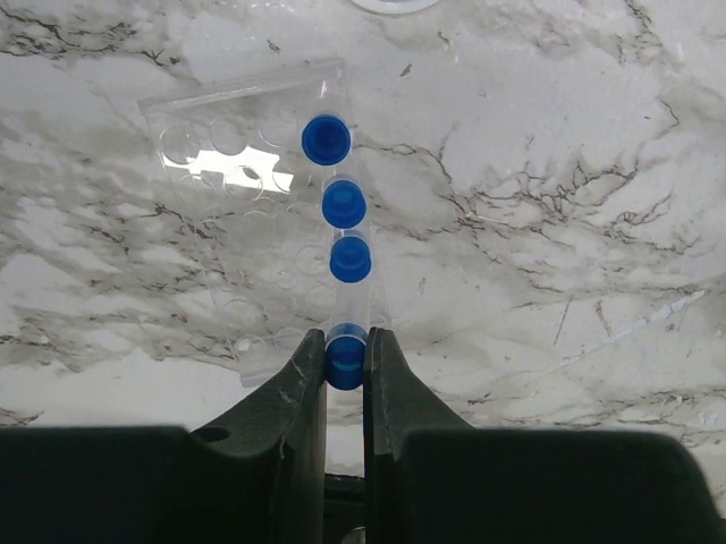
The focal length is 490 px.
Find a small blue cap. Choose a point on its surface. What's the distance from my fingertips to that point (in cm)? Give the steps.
Where the fingertips would meet: at (352, 340), depth: about 14.9 cm
Small blue cap: at (327, 141), depth: about 13.7 cm
Forward = object depth - fingertip depth = 13.7 - 14.9 = -1.2 cm
Right of the fingertips: about -0.7 cm
Down from the fingertips: about -5.7 cm
Straight-line distance = sqrt(forward^2 + right^2 + down^2) = sqrt((-1.2)^2 + (-0.7)^2 + (-5.7)^2) = 5.9 cm
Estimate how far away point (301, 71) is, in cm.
20.4
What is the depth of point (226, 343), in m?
0.26
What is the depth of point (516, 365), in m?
0.28
